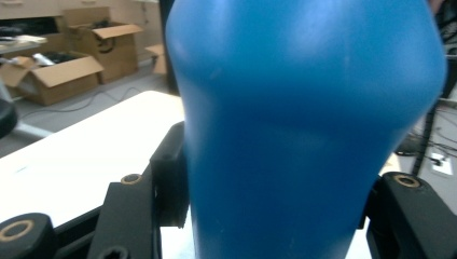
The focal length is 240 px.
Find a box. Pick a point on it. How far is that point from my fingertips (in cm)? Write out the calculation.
Where the fingertips would meet: pixel (248, 145), depth: about 11.4 cm
Box: pixel (107, 43), depth: about 223.9 cm
Forward = object depth - fingertip depth = 223.9 - 11.4 = 212.5 cm
Right of the fingertips: about -118.1 cm
Down from the fingertips: about -83.5 cm
Distance = sqrt(forward^2 + right^2 + down^2) = sqrt(212.5^2 + (-118.1)^2 + (-83.5)^2) = 257.1 cm
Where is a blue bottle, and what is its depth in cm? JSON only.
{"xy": [282, 161], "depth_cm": 5.0}
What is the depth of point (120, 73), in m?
2.476
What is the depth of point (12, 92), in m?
1.919
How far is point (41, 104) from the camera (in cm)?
186.5
